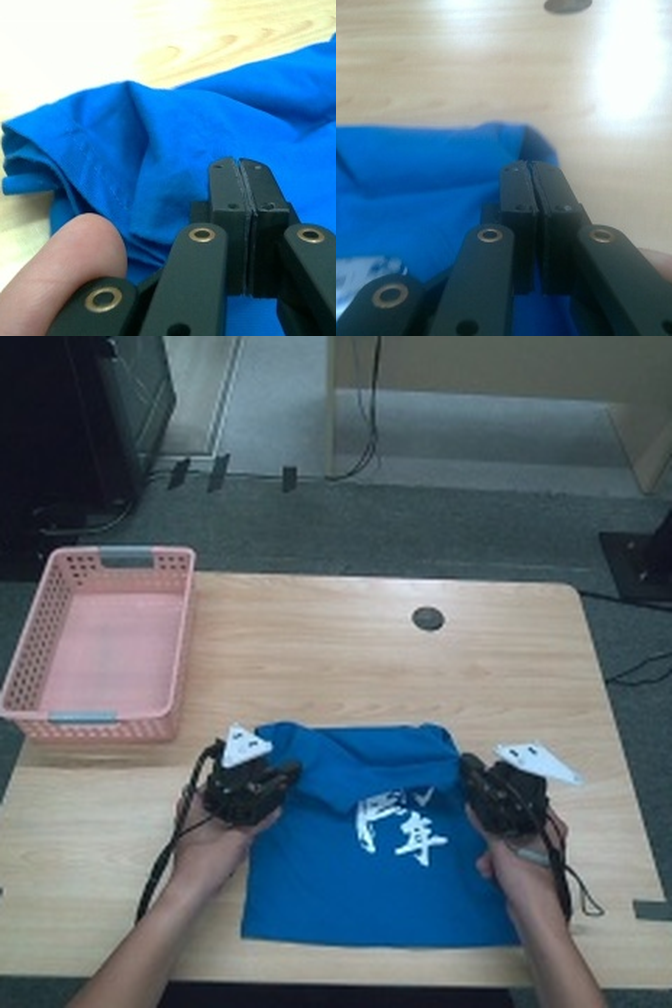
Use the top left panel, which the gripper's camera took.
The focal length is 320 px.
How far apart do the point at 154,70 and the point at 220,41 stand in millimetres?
62

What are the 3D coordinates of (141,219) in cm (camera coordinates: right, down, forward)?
(-0.9, 1.7, 10.8)

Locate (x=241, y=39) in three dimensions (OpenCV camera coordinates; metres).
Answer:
(0.054, -0.095, 0.228)

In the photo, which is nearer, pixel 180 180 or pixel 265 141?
pixel 180 180

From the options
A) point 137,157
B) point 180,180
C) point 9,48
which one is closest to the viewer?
point 180,180

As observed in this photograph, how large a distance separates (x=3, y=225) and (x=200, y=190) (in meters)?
0.081

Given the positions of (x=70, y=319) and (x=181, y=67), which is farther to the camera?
(x=181, y=67)

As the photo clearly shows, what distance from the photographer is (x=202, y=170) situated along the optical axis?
0.388ft

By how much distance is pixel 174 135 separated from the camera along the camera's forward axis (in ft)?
0.409

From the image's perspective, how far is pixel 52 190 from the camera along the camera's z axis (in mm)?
129

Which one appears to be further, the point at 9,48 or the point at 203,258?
the point at 9,48

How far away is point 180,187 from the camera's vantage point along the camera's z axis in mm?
111

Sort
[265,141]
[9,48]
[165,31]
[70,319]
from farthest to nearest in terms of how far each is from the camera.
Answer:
[165,31]
[9,48]
[265,141]
[70,319]

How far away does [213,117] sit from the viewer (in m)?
0.144

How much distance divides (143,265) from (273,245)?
0.048 m

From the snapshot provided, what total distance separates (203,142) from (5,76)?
0.118 metres

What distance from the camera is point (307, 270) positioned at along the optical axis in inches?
2.23

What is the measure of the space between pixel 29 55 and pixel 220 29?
0.131 meters

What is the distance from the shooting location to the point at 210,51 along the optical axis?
21.4 centimetres

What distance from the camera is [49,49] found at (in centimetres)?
19.5

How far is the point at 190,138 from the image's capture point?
0.129 metres

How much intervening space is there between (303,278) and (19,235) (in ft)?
0.368

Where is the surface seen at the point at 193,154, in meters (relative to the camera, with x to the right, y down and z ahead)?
(0.010, -0.005, 0.124)
